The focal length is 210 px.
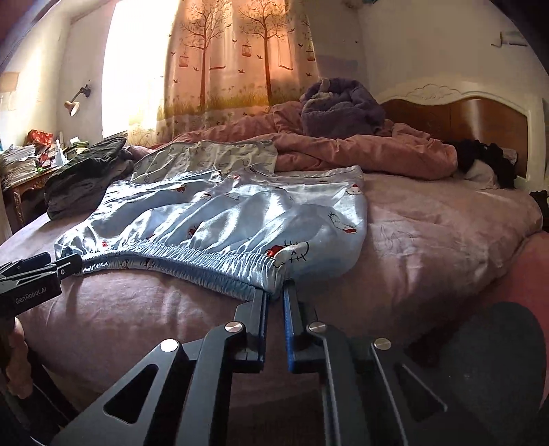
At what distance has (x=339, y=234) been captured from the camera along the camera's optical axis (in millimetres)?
157

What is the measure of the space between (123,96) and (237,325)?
1.924 metres

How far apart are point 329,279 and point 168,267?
125 millimetres

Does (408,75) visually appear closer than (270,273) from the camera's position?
No

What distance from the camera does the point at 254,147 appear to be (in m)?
0.625

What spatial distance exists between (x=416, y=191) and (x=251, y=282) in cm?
34.7

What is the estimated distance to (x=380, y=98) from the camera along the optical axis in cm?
125.7

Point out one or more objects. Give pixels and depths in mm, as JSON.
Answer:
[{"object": "elastic waistband", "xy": [213, 264], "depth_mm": 134}, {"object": "rumpled quilt", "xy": [371, 154], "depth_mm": 500}]

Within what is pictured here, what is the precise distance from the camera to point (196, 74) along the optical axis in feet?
3.850

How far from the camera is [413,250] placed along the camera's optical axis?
0.520ft

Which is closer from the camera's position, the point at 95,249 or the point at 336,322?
the point at 336,322

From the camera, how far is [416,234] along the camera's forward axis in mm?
170

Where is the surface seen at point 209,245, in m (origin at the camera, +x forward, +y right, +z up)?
(0.159, -0.051, -0.012)

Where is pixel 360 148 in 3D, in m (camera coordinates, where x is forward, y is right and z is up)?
(0.512, 0.234, 0.224)

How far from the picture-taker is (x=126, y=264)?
16.2cm

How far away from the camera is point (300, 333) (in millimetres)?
73

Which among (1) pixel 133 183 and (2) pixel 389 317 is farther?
(1) pixel 133 183

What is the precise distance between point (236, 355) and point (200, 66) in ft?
5.835
